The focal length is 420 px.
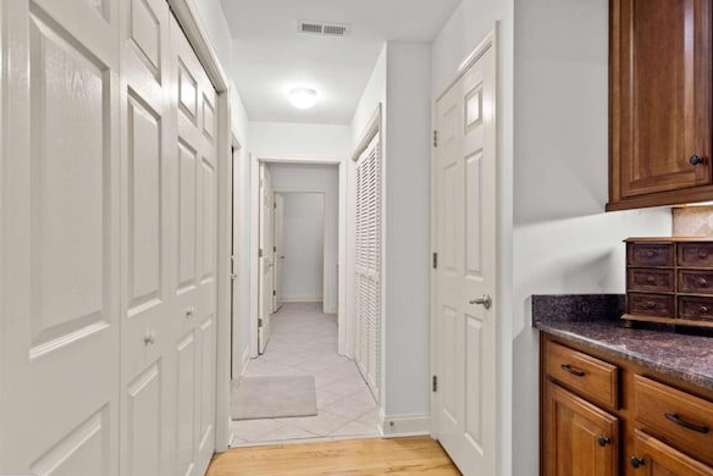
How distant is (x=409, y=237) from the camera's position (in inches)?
108

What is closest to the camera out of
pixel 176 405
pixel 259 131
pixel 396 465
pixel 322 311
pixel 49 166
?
pixel 49 166

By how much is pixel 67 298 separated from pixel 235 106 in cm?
281

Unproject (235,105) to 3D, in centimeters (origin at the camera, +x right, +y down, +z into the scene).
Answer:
(-98, -107, 339)

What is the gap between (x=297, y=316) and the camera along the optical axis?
22.7ft

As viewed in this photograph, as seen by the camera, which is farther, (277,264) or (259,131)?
(277,264)

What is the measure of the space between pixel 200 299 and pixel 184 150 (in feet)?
2.33

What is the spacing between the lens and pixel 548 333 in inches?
64.4

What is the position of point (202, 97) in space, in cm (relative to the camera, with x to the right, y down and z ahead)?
(-74, -68, 204)

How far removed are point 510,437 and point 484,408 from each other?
0.24 metres

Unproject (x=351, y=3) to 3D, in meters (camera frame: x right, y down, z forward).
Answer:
(-0.03, -1.28, 2.29)

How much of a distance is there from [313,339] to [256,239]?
5.46ft

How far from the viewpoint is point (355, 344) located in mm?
4263

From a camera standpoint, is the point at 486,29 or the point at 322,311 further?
the point at 322,311

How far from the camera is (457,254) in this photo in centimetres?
228

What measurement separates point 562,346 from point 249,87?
10.2 ft

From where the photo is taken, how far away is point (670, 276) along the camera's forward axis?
4.91 feet

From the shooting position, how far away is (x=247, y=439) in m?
2.58

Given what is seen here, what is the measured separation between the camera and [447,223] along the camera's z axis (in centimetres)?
244

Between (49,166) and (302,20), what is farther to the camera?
(302,20)

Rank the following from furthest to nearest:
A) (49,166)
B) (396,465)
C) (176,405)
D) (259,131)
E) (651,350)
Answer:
1. (259,131)
2. (396,465)
3. (176,405)
4. (651,350)
5. (49,166)

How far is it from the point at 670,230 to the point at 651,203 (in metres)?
0.42

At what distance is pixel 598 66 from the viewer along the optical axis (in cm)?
174
